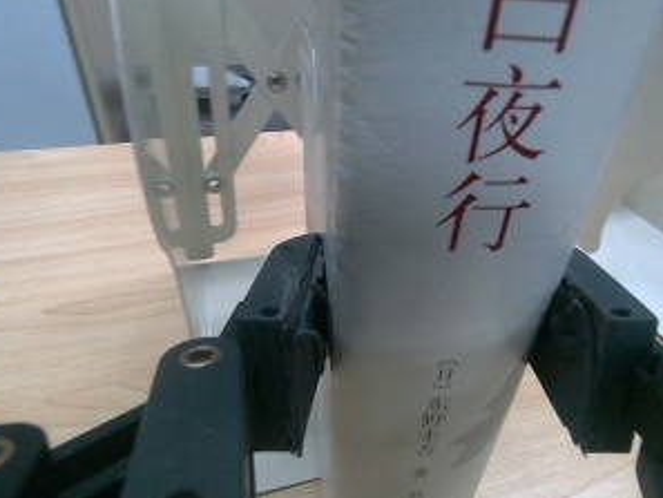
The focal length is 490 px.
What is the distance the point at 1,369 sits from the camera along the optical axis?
219 mm

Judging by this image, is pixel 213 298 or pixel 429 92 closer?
pixel 429 92

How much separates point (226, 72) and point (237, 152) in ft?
0.131

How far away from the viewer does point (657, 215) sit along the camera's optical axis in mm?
320

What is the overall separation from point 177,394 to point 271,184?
299 mm

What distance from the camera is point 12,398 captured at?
0.208m

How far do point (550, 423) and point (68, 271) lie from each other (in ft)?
0.829

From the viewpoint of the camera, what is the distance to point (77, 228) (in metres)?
0.299

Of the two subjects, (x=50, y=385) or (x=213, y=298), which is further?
(x=213, y=298)

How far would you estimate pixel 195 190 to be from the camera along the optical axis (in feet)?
0.803

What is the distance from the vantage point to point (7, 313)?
24.4 cm

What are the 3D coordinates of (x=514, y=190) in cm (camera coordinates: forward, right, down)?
(6.2, 2.4, -0.8)

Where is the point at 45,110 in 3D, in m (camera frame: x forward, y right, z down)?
(1.304, -0.733, -0.358)

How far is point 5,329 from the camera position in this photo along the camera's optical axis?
0.776ft

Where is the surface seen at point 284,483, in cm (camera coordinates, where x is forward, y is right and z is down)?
(18.1, -1.7, 8.7)

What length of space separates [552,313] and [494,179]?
36 mm

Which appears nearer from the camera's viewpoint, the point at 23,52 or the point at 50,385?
the point at 50,385

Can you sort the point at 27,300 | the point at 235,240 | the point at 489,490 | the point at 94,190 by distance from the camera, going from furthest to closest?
the point at 94,190 → the point at 235,240 → the point at 27,300 → the point at 489,490

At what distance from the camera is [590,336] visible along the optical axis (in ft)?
0.242

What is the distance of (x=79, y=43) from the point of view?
125.3cm

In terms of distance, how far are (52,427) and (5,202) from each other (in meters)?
0.182

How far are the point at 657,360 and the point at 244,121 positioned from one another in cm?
20.6

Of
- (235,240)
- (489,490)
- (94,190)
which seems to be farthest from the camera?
(94,190)
